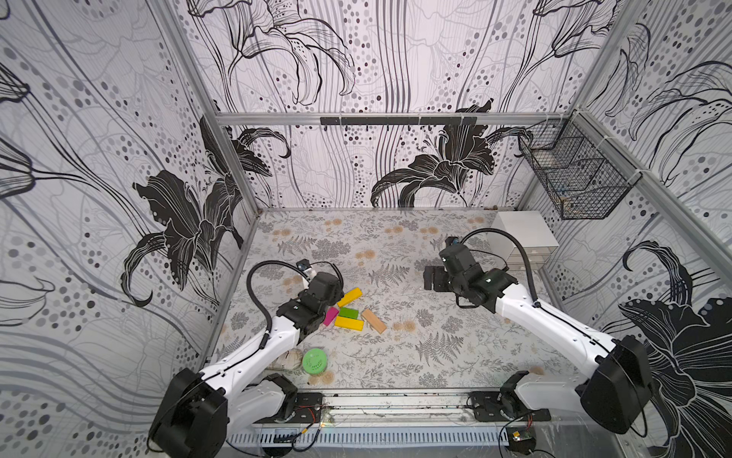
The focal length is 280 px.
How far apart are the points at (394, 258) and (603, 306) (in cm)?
66.2
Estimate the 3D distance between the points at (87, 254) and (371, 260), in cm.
76.1
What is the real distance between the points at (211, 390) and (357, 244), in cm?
74.5
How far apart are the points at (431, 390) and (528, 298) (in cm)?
43.1
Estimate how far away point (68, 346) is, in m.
0.52
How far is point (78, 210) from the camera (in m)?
0.53
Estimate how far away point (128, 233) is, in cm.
62.8
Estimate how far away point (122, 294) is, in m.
0.62
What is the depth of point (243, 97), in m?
0.89
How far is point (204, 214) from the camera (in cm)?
91.2
